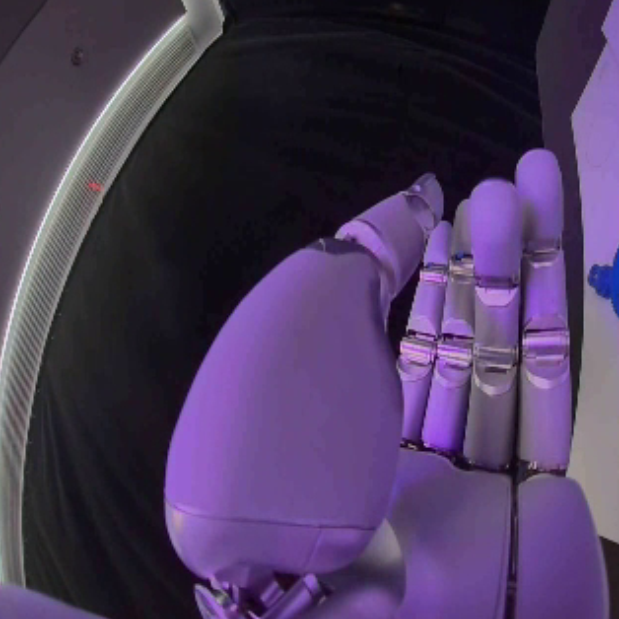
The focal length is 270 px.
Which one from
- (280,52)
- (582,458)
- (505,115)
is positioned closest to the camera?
(582,458)

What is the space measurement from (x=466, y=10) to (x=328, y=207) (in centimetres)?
97.8

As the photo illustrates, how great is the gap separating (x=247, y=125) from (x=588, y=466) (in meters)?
1.046

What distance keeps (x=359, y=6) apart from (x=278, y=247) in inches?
41.35

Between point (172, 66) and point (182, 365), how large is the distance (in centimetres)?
118.2

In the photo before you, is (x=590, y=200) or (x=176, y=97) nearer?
(x=590, y=200)

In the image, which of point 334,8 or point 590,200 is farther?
point 334,8

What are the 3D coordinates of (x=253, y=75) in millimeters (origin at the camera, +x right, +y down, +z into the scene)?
(-262, -741, 937)

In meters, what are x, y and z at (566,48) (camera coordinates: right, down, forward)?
(0.367, -0.323, 0.200)

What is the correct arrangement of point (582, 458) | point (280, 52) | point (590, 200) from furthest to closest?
point (280, 52) > point (590, 200) > point (582, 458)

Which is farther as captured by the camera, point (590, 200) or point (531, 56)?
point (531, 56)

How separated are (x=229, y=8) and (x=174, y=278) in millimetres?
1257

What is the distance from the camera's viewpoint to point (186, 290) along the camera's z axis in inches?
29.24

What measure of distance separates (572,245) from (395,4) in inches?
48.17

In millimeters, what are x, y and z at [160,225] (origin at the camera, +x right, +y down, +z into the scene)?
(-508, -214, 839)

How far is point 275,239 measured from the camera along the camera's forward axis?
2.302ft

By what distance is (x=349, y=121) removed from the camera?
0.746 m

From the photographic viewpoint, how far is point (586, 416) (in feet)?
0.447

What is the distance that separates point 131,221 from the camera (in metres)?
0.894

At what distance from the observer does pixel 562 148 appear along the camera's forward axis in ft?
0.735

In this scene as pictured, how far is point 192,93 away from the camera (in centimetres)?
102.6

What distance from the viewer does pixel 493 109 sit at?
0.649 metres

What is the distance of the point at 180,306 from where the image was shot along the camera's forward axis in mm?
736
